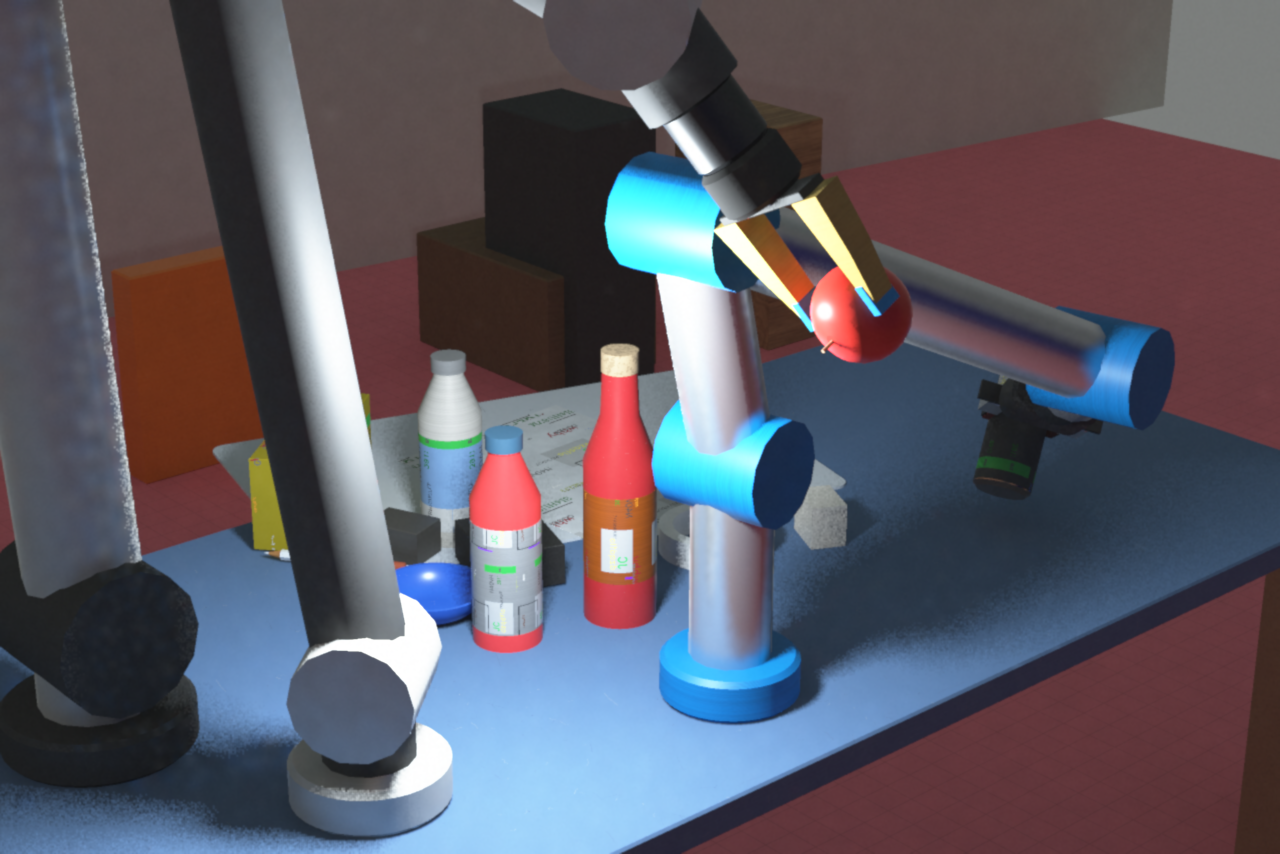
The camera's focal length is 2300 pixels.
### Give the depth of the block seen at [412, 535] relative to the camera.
197 centimetres.

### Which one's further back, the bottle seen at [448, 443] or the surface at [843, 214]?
The bottle seen at [448, 443].

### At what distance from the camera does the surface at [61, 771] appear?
163 centimetres.

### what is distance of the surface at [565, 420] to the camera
230 centimetres.

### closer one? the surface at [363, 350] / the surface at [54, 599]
The surface at [54, 599].

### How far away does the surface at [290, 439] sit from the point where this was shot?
150 centimetres.

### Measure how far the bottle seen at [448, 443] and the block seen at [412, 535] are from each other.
8 centimetres.

